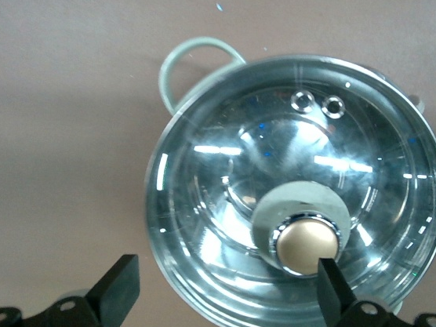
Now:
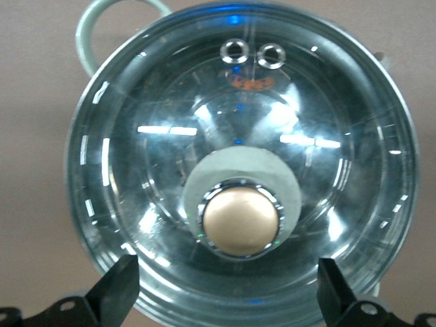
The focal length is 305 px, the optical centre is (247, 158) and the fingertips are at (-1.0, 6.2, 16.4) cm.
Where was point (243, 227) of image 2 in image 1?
[310, 251]
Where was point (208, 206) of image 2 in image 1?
[281, 233]
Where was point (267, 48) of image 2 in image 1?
[331, 100]
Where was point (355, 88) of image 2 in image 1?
[392, 125]
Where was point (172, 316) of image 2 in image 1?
[224, 318]
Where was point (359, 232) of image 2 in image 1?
[387, 252]
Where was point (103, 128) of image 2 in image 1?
[176, 154]
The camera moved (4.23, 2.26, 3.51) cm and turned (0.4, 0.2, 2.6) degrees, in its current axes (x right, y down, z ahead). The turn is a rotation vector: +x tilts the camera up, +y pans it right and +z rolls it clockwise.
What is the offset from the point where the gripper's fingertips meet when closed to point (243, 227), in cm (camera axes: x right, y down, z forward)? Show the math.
In image 1: (310, 251)
Lens distortion: small
Without the rotation = (310, 251) rotated by (-0.4, -0.2, -2.6) degrees = (313, 250)
Shift in x = 313 - 243 = 70 px
Pixels from centre = 313 - 247 = 66 px
Depth = (focal length * move right - pixels from centre * move ahead) / shift = (305 * 4.23 - 66 * 3.51) / 70 = (1290.15 - 231.66) / 70 = 1058.49 / 70 = 15.1 cm
Right of the camera = (x - centre x) * depth / focal length = (243 - 247) * 15.1 / 305 = -0.2 cm
Down from the camera = (y - centre y) * depth / focal length = (227 - 158) * 15.1 / 305 = 3.4 cm
From the fingertips = (right, down, depth) - fingertips = (-0.2, 3.4, 15.1) - (-1.0, 6.2, 16.4) = (0.8, -2.8, -1.3) cm
Would the fingertips close on that exact spot? no
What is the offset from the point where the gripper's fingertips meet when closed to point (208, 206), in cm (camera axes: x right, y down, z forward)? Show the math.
In image 1: (281, 233)
Lens distortion: small
Without the rotation = (281, 233) rotated by (-0.4, -0.2, -2.6) degrees = (283, 234)
Shift in x = 283 - 208 = 75 px
Pixels from centre = 283 - 247 = 36 px
Depth = (focal length * move right - pixels from centre * move ahead) / shift = (305 * 4.23 - 36 * 3.51) / 75 = (1290.15 - 126.36) / 75 = 1163.79 / 75 = 15.5 cm
Right of the camera = (x - centre x) * depth / focal length = (208 - 247) * 15.5 / 305 = -2.0 cm
Down from the camera = (y - centre y) * depth / focal length = (206 - 158) * 15.5 / 305 = 2.4 cm
From the fingertips = (right, down, depth) - fingertips = (-2.0, 2.4, 15.5) - (-1.0, 6.2, 16.4) = (-1.0, -3.8, -0.9) cm
Would the fingertips close on that exact spot? no
